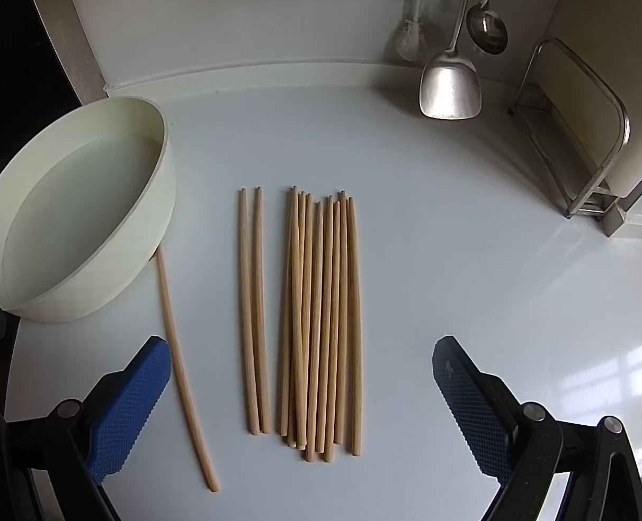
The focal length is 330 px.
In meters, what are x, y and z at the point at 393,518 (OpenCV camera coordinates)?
(0.058, 0.196, 0.186)

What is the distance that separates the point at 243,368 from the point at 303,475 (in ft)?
0.32

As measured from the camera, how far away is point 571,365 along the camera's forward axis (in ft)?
0.79

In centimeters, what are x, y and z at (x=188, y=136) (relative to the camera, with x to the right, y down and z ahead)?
(-17.0, -16.1, 37.6)

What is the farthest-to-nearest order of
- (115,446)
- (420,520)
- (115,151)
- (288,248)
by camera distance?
(115,151) → (288,248) → (420,520) → (115,446)

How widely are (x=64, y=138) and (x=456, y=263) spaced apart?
1.656 feet

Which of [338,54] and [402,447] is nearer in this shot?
[402,447]

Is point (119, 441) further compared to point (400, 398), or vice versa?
point (400, 398)

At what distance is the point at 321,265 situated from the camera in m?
0.29

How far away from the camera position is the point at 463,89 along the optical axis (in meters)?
0.35

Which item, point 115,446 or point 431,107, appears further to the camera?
point 431,107

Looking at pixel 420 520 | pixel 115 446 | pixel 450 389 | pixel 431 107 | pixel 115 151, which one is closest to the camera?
pixel 115 446

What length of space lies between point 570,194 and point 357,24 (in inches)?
14.06

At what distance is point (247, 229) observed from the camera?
30.6 cm

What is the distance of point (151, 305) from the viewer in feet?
0.87

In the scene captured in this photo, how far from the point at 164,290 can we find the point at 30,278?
6.67 inches

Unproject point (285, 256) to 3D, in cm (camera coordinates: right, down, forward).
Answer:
(-3.2, -0.3, 29.4)

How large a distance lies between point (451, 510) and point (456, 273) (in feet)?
0.70

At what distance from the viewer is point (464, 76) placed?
34.1 centimetres

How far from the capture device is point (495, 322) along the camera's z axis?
266 mm

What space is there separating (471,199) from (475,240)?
55 mm

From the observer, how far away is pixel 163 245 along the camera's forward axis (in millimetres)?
296

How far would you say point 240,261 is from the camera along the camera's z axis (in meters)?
0.29
